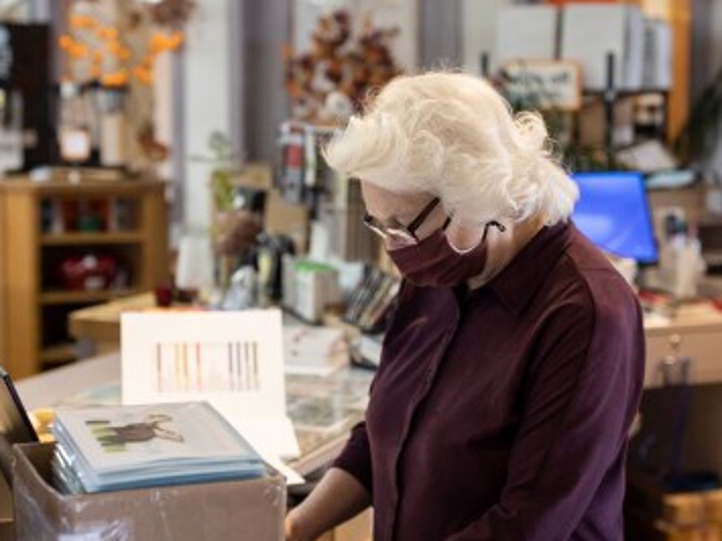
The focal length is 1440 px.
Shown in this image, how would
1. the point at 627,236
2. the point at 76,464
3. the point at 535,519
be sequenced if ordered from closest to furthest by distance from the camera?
the point at 76,464 → the point at 535,519 → the point at 627,236

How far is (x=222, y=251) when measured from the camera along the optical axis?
4608mm

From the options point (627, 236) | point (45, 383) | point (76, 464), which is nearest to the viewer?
point (76, 464)

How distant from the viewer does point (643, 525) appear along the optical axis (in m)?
5.14

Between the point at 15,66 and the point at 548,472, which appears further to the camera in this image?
the point at 15,66

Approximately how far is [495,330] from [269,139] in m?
6.38

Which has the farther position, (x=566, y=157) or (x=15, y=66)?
(x=15, y=66)

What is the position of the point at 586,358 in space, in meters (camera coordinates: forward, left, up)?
(2.05, -0.32, -0.13)

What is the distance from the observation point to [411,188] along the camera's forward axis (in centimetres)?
214

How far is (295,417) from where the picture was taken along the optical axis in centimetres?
332

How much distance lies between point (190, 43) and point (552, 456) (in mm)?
6729

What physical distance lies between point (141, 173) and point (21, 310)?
105 centimetres

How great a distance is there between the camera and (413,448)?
226 centimetres

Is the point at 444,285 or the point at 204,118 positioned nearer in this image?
the point at 444,285

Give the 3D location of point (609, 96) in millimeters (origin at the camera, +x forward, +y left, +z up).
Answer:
(6134, -1054, 739)

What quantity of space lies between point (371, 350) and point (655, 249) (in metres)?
1.56

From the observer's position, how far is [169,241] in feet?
27.0

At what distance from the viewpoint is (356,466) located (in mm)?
2462

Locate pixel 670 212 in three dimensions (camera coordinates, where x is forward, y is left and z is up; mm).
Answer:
(5395, -1152, 216)

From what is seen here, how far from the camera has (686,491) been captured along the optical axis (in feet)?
16.7

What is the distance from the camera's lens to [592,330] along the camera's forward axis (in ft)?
6.79

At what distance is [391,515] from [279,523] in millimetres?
815

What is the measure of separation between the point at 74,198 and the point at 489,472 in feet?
18.8
